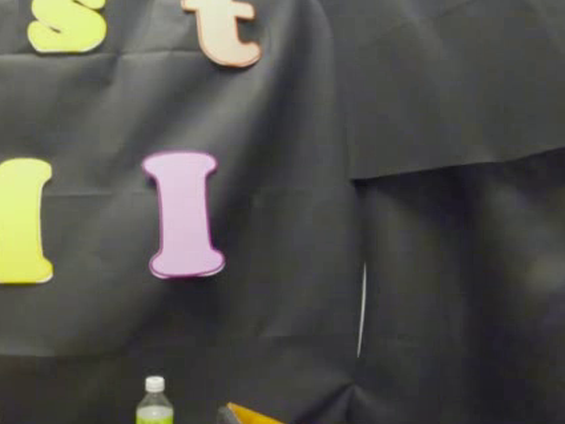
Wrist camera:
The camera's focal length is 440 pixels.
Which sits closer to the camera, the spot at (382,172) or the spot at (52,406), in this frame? The spot at (52,406) is closer to the camera.
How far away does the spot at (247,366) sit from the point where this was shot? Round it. Around 93 cm.
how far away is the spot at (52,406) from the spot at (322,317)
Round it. 66 cm or so.
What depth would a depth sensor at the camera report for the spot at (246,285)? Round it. The depth is 95 cm.
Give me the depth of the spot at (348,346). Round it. Looks like 103 cm.
